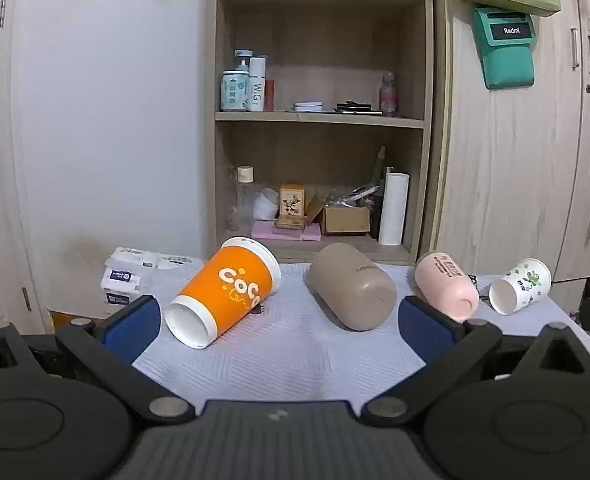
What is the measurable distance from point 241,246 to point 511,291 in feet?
1.194

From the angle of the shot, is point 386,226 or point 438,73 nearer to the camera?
point 438,73

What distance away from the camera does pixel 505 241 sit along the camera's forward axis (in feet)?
2.570

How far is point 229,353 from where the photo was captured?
1.237 ft

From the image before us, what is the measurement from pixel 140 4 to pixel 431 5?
0.900 metres

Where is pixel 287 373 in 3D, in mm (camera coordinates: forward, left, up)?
(352, 6, -132)

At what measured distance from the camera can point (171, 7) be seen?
971 mm

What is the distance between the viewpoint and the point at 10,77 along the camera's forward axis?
38.01 inches

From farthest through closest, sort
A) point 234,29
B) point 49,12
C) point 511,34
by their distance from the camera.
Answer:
point 49,12 → point 234,29 → point 511,34

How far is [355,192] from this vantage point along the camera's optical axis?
1.027 m

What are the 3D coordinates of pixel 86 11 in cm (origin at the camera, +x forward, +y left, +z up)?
(95.0, 71.2, 77.3)

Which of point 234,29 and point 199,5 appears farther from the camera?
point 199,5

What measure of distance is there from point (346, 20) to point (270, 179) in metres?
0.517

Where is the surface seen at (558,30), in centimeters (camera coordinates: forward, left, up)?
(60.4, -63.2, 47.1)

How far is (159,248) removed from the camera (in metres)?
1.253

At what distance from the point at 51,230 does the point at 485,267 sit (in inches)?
57.32

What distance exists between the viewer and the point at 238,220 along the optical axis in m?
0.989

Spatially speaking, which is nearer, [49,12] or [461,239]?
[461,239]

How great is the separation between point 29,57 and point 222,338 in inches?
51.58

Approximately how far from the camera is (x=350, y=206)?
38.86 inches

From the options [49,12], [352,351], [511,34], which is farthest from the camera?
[49,12]

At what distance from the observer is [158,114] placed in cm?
109.3

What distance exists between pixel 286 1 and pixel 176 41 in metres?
0.420
